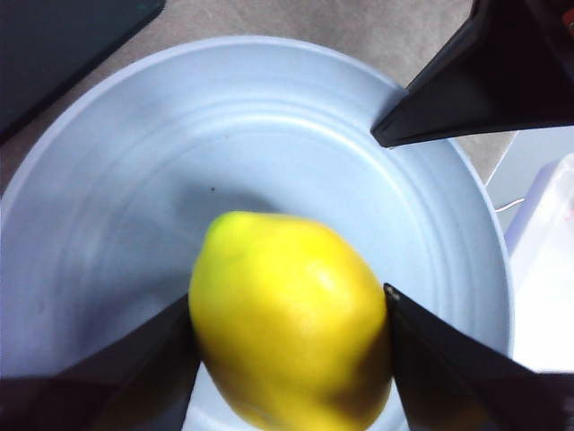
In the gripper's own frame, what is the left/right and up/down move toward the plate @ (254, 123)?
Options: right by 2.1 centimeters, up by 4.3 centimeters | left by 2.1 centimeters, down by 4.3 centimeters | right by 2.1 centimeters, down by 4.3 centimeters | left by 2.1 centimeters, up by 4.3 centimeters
left by 2.1 centimeters, up by 4.3 centimeters
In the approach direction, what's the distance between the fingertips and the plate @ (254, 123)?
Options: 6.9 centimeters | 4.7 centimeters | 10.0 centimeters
10.0 centimeters
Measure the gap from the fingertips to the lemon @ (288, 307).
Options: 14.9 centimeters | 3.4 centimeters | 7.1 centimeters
3.4 centimeters
